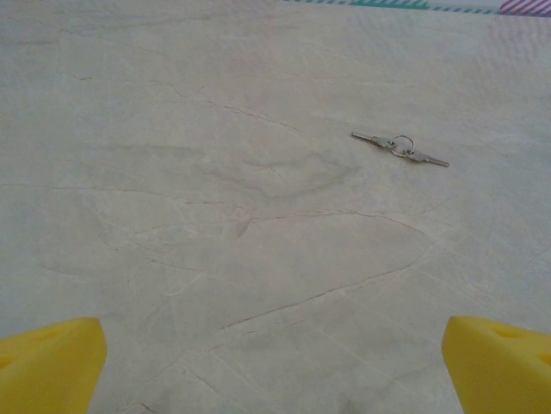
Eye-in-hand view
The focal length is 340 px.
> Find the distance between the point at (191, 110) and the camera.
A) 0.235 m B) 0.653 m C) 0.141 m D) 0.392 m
A
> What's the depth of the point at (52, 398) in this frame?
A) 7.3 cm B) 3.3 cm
A
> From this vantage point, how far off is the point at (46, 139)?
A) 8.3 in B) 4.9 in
A
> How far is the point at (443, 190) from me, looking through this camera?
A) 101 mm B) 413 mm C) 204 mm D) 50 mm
C
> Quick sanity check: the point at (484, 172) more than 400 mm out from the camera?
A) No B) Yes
A
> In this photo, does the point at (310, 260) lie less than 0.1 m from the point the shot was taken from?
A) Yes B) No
B
